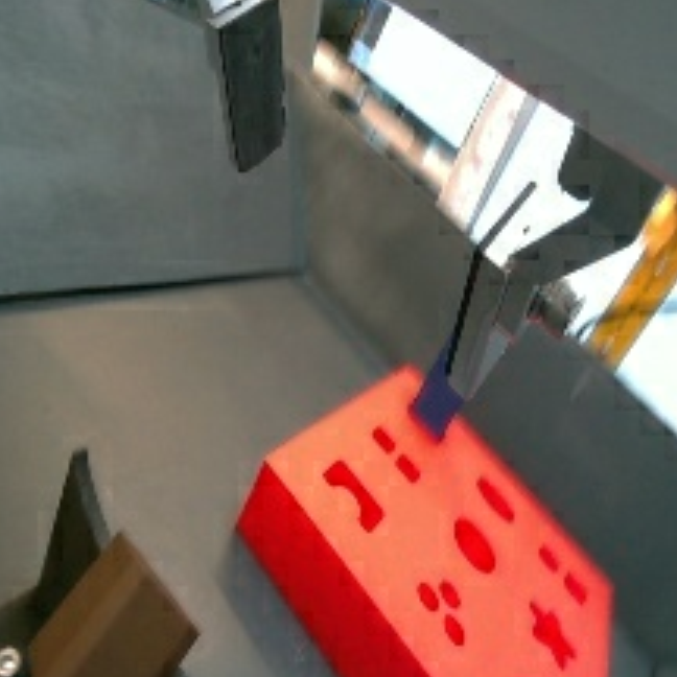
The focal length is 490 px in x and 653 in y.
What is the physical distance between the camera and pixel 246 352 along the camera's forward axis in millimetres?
454

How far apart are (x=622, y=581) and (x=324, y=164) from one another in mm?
483

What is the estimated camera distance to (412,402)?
0.43 meters

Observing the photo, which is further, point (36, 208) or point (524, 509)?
point (524, 509)

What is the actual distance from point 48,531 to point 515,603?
0.972 feet

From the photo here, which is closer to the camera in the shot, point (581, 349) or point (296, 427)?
point (296, 427)

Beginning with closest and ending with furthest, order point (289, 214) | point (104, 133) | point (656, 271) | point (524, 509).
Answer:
point (104, 133) → point (524, 509) → point (656, 271) → point (289, 214)

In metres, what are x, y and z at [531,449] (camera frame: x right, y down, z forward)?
(0.207, 0.090, 0.528)

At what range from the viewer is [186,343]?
0.41 metres

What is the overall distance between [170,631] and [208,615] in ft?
0.37

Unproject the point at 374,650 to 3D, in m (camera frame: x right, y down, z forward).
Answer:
(0.020, 0.133, 0.277)

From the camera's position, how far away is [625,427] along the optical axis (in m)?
0.49

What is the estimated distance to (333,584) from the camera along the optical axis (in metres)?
0.29

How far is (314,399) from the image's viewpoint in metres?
0.47

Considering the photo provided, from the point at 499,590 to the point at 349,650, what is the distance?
0.388ft

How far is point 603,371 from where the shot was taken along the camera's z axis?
503 mm

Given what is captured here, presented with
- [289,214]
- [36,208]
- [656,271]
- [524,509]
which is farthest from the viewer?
[289,214]

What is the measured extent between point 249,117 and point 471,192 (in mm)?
476

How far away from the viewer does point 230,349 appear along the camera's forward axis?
0.44 m

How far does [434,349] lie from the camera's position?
56.7 cm

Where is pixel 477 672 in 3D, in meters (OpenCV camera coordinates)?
(0.080, 0.144, 0.280)

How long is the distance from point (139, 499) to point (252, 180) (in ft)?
1.12

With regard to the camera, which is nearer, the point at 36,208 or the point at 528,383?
the point at 36,208
